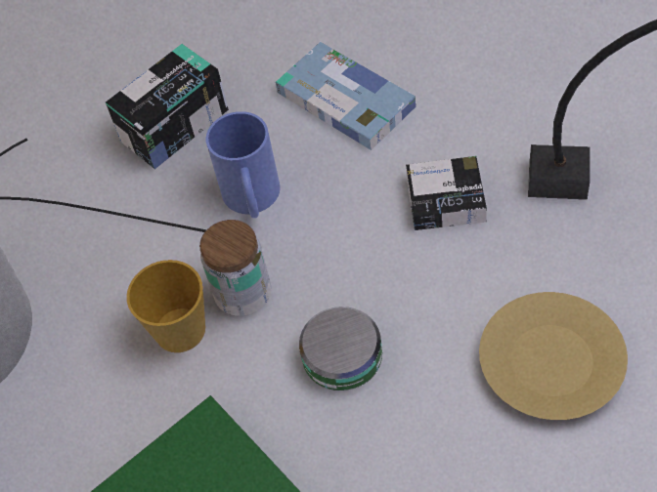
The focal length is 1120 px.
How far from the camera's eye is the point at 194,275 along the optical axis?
3.830 feet

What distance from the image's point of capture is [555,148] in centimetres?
121.8

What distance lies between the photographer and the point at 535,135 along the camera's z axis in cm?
132.1

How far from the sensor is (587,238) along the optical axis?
123.3 centimetres

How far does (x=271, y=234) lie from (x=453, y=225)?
20.6 cm

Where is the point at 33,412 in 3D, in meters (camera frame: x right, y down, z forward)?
(-0.313, 0.177, 1.178)

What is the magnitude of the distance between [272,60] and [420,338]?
45.0 cm

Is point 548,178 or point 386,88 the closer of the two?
point 548,178

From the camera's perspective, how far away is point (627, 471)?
1.081m

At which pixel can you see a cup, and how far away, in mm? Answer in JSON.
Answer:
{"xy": [168, 303], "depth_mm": 1218}

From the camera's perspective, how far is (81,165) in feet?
4.473

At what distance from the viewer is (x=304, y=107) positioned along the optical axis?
137.4 cm

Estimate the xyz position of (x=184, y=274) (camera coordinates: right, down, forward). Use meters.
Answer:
(-0.153, 0.031, 1.182)

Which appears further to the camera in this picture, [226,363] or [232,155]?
[232,155]

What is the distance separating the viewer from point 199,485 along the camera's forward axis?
108.9 centimetres

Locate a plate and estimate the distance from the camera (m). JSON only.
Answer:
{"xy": [553, 355], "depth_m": 1.153}

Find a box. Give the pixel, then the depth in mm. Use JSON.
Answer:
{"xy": [446, 193], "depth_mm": 1251}

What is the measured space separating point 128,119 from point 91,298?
0.701ft

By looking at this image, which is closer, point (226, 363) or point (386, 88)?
point (226, 363)

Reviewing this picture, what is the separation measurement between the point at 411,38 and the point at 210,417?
57.6cm
